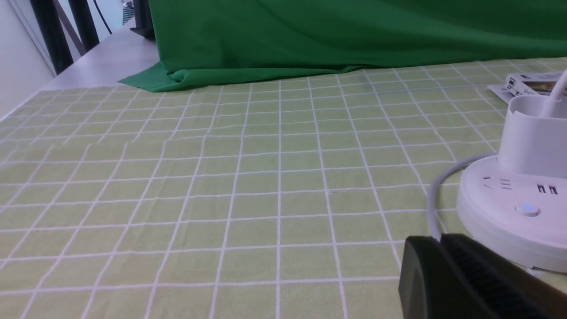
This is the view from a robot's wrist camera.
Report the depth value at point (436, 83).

0.609 m

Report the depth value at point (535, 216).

0.307 m

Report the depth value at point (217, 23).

0.676 m

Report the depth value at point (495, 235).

0.314 m

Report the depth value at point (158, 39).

0.692 m

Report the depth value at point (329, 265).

0.323 m

